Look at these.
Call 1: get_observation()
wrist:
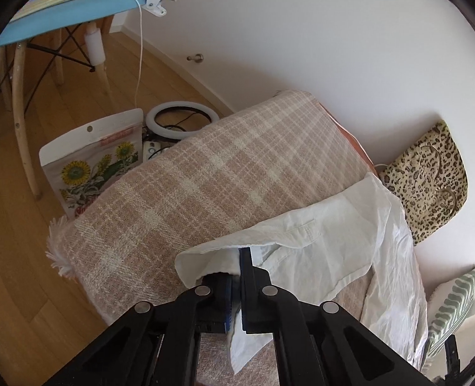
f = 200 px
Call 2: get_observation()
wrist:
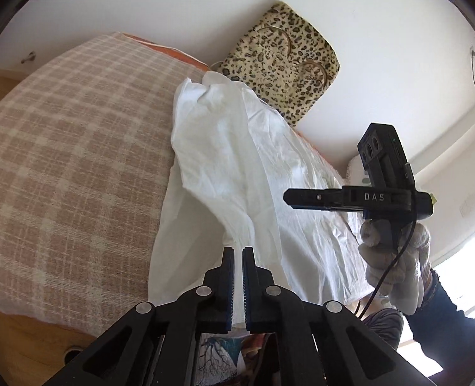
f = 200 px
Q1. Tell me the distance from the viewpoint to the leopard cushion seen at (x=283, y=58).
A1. ~0.528 m

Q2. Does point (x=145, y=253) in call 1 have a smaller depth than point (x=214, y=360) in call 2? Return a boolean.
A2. true

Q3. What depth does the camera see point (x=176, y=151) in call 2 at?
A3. ~0.210 m

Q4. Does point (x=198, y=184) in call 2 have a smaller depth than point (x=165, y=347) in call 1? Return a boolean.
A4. false

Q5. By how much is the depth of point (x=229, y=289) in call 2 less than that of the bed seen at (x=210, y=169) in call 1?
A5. 0.088 m

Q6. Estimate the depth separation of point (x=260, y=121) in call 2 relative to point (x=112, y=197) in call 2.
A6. ~0.292 m

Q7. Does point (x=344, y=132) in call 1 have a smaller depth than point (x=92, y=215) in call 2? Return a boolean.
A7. false

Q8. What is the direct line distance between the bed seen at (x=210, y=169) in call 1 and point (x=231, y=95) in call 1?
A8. ~0.688 m

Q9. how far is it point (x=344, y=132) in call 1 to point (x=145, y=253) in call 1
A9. ~0.586 m

